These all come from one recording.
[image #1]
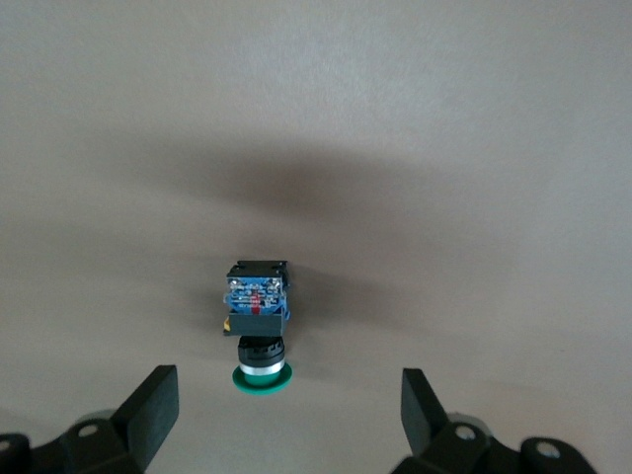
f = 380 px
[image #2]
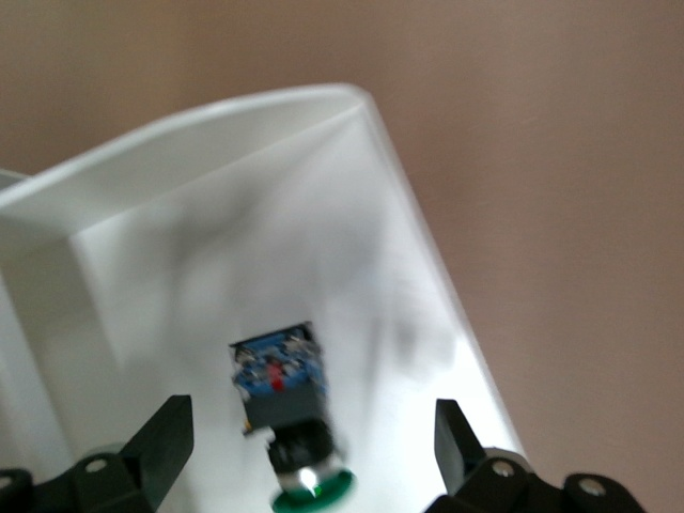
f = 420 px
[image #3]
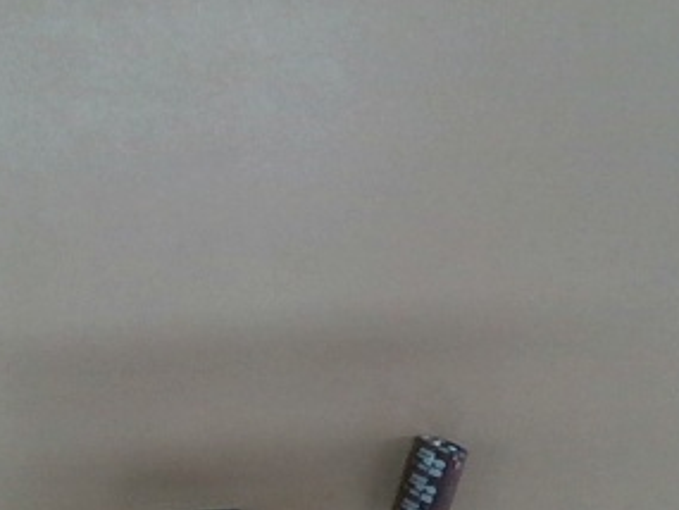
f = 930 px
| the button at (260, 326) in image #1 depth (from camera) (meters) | 0.225 |
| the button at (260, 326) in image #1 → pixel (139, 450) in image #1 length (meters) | 0.111 |
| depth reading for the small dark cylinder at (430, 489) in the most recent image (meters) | 0.540 |
